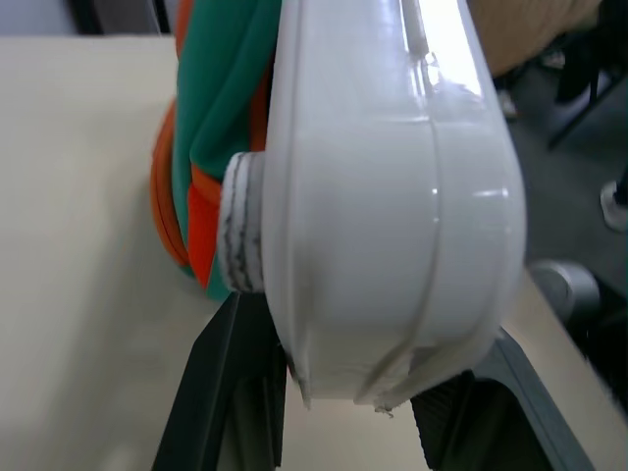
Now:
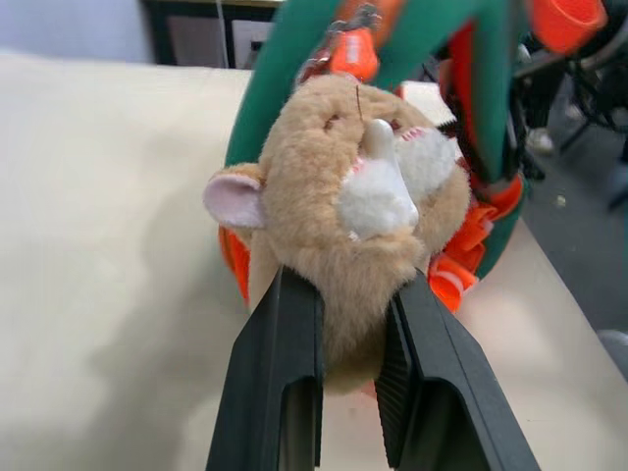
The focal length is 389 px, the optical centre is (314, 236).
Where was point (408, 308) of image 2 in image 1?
on the gripper
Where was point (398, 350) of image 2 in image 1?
on the gripper
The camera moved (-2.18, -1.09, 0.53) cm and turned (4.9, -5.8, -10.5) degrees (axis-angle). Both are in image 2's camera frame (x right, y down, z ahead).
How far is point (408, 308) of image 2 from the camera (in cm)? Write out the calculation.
In image 1: it moves with the camera, so can't triangulate
Estimated depth: about 6.8 cm
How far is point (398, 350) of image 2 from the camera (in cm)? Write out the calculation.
In image 1: it moves with the camera, so can't triangulate
Estimated depth: about 6.5 cm
